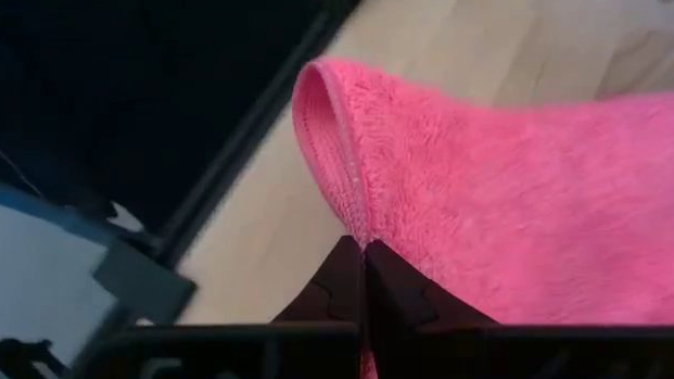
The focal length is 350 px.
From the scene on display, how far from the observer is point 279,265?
0.176m

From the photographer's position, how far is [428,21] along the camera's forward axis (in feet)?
0.711

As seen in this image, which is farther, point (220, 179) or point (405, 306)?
point (220, 179)

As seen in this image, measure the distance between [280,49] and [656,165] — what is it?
0.208 metres

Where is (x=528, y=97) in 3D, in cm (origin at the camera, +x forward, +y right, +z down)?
(18.9, 10.2, -4.9)

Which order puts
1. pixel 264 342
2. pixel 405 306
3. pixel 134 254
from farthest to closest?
pixel 134 254
pixel 405 306
pixel 264 342

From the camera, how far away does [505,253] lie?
0.516 feet

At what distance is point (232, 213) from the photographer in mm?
191

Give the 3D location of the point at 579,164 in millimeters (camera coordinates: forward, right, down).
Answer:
(167, 115, -12)

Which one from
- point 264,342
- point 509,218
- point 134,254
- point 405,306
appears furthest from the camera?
point 134,254

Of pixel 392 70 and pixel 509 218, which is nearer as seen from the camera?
pixel 509 218

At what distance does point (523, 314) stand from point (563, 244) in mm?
37

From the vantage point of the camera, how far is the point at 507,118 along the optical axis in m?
0.183

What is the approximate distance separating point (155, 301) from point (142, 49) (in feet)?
0.576

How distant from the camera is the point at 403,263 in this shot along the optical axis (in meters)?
0.086

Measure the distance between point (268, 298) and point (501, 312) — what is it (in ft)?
0.344

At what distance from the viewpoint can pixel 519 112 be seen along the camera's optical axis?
0.185 m

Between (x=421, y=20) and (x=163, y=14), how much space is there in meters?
0.183

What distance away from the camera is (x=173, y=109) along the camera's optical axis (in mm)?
222

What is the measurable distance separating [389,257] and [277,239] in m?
0.103

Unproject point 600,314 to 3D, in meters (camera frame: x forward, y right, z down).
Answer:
(0.144, 0.108, 0.051)

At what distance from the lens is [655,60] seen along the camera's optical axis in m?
0.185
